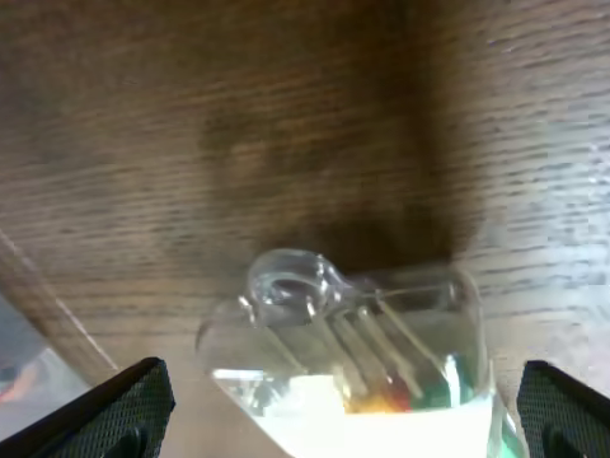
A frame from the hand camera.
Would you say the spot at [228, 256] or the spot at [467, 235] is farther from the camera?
spot at [228, 256]
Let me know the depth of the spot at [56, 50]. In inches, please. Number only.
3.6
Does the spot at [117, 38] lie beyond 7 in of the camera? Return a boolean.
False
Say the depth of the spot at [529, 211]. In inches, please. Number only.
3.7
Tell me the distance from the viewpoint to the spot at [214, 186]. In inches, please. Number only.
4.2
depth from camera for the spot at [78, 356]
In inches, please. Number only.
6.8
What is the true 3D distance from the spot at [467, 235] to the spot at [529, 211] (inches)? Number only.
0.6
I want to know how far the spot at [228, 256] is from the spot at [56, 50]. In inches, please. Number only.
2.5
